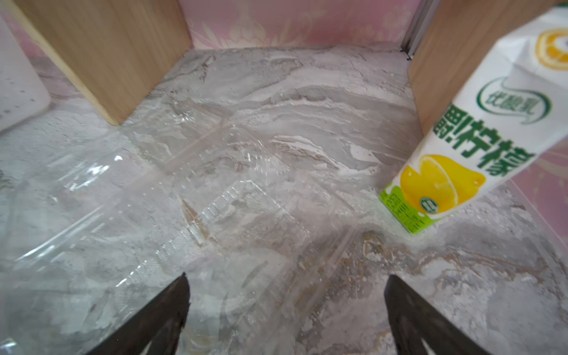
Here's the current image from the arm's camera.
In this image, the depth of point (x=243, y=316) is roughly 14.6 centimetres.
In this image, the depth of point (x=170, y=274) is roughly 16.0 centimetres.
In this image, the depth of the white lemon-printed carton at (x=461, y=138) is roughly 11.5 centimetres.
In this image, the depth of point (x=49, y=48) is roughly 17.4 centimetres.
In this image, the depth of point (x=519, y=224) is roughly 18.5 centimetres.
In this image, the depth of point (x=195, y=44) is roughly 36.6 centimetres.
